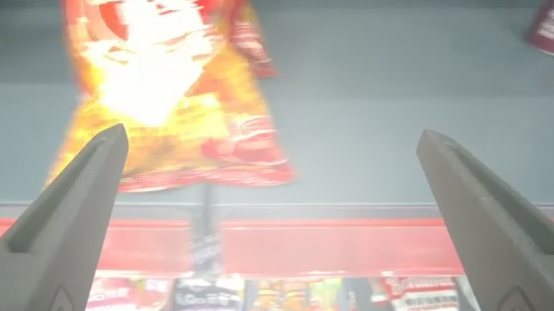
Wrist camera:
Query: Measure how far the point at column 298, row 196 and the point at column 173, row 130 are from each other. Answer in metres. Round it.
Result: 0.07
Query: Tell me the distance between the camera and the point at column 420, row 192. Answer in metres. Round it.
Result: 0.21
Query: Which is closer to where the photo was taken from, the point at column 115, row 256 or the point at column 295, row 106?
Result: point at column 115, row 256
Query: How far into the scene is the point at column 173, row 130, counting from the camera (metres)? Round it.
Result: 0.18
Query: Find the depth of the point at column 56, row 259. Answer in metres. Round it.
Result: 0.07
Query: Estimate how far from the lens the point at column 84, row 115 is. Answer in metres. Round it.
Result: 0.18
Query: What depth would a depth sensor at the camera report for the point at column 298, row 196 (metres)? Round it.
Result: 0.20
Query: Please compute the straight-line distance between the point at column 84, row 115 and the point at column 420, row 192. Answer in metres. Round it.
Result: 0.18
